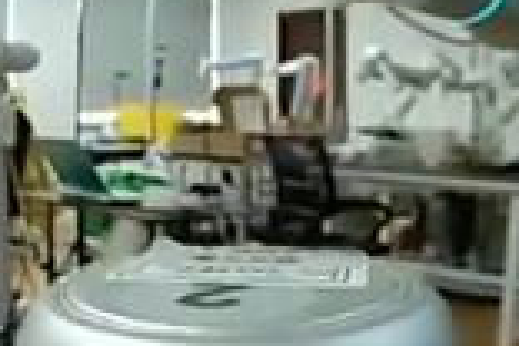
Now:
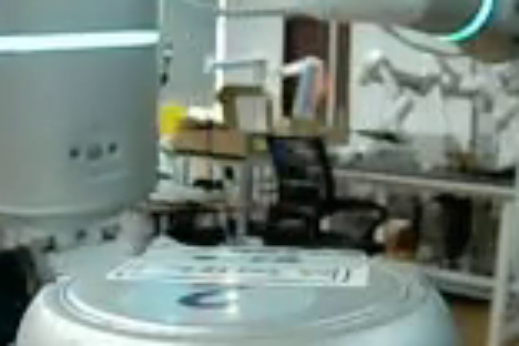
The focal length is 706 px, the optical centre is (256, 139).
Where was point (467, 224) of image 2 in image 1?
[472, 221]
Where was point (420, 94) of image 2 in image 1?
[421, 89]
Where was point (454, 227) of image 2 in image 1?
[458, 225]
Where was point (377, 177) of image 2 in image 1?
[379, 176]
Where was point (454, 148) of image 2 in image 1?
[456, 143]
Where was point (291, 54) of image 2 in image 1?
[287, 53]
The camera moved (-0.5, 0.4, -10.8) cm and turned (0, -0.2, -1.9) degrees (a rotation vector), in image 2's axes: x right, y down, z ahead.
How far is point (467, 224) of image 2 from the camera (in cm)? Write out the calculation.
Same point in image 1: (472, 221)
Lens distortion: too large to triangulate
Depth ≈ 385.0 cm
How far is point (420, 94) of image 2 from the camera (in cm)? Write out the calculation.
Same point in image 1: (421, 89)
Lens distortion: small
With the camera's turn undone = (421, 89) rotated by (0, 0.2, 1.9) degrees = (425, 95)
Shift in x = 425 − 420 = 5 px, too small to triangulate
Depth ≈ 375.3 cm
